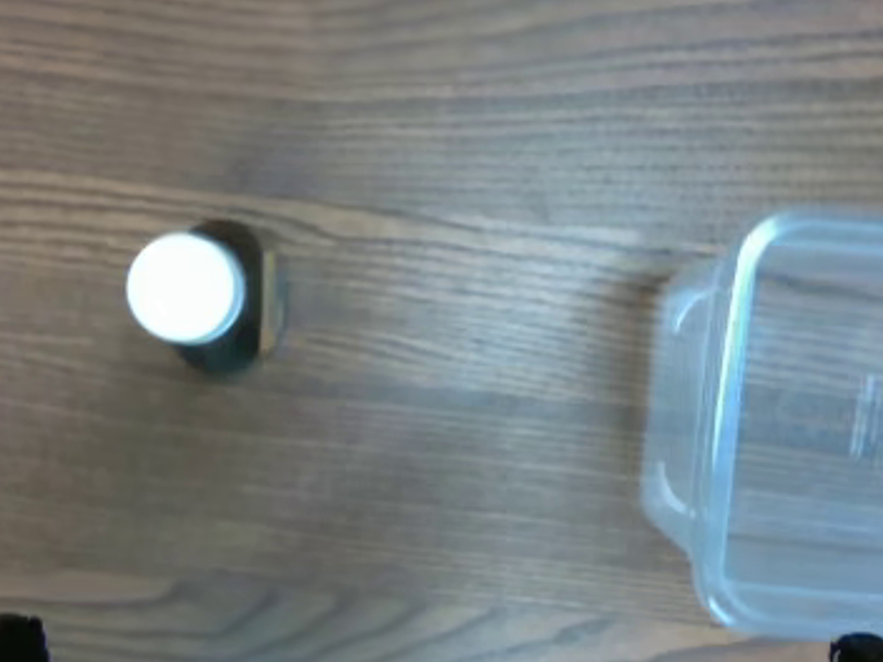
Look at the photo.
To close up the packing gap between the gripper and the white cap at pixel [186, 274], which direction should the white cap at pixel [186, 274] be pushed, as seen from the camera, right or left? right
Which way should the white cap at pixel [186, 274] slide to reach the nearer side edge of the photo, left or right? left
